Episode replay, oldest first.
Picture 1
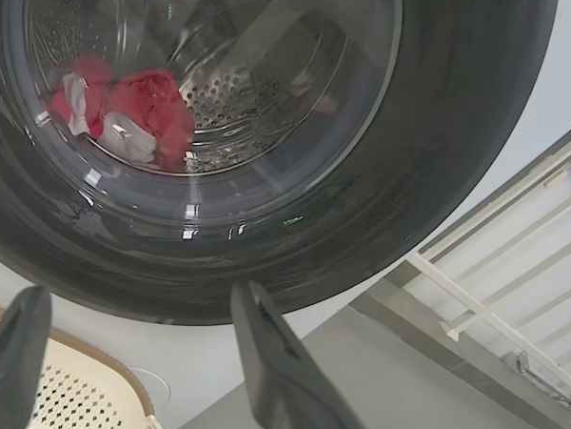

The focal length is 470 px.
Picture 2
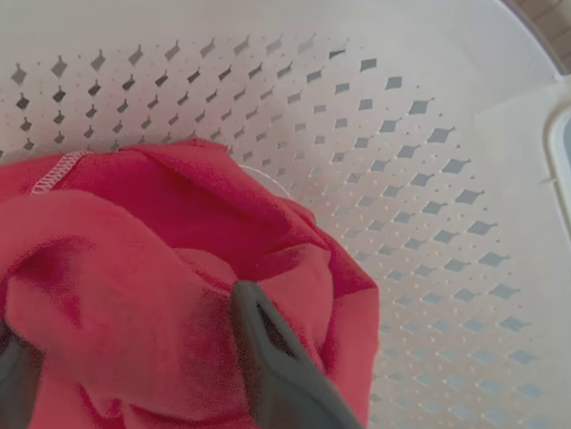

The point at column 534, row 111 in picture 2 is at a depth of 145mm.
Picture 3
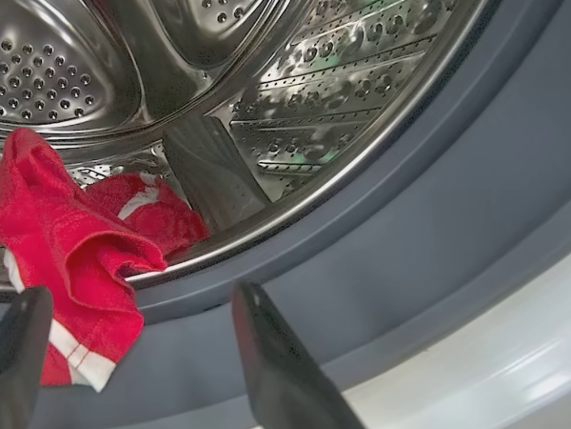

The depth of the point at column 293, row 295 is 198mm.
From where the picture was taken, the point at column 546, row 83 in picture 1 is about 446mm away.
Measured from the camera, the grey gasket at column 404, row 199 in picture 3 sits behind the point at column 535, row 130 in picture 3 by 29mm.
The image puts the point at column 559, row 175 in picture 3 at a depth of 160mm.
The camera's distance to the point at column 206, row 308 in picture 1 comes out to 451mm.
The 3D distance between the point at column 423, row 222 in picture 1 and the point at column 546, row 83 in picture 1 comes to 148mm.
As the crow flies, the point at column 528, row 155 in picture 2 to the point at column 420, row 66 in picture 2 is 40mm.
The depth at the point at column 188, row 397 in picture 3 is 176mm.
